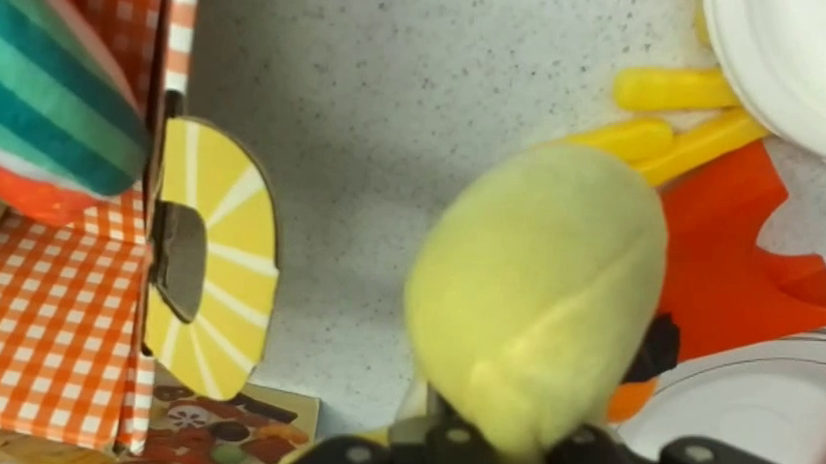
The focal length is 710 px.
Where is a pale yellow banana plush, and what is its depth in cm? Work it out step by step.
Location: (536, 276)
Edge pixels: (438, 392), (656, 192)
Size in pixels = sqrt((656 - 438)^2 + (392 - 192)^2) = 296 px
Actual size: about 5.8 cm
Depth = focal length * actual size / size in pixels = 710 * 5.8 / 296 = 13.9 cm
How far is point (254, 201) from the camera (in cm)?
16.4
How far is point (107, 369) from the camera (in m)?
0.256
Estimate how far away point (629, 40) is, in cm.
24.4
